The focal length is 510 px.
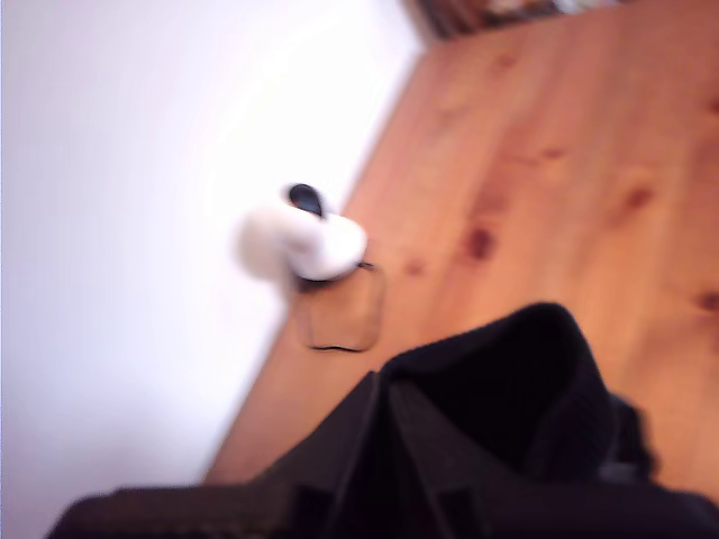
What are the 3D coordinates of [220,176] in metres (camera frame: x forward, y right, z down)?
(0.529, -0.157, -0.107)

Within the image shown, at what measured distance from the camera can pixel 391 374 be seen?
123mm

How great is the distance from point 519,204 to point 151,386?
0.40 meters

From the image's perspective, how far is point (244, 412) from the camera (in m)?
0.56

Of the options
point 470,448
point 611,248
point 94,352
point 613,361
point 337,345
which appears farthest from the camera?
point 337,345

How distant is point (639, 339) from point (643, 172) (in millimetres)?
151

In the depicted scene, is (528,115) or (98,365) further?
(528,115)

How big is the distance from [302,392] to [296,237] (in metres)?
0.16

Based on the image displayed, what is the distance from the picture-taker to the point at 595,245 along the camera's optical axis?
41.8cm

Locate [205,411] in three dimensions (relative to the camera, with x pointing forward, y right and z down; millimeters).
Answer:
(550, -180, 143)

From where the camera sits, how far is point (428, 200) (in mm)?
555

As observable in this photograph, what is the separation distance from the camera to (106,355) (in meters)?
0.47

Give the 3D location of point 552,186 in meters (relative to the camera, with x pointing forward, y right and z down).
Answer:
(0.472, 0.167, -0.086)

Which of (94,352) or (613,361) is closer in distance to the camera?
(613,361)

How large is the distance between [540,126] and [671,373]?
28.1 cm

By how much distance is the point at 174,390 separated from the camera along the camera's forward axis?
52.1cm

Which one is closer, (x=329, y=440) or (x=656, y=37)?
(x=329, y=440)

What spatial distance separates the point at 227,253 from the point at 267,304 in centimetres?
8.2

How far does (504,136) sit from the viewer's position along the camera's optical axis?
538 millimetres

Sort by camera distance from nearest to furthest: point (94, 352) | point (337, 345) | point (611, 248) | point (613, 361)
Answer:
point (613, 361) < point (611, 248) < point (94, 352) < point (337, 345)

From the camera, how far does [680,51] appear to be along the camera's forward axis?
466mm

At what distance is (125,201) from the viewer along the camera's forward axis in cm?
46.1

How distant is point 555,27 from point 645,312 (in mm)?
372
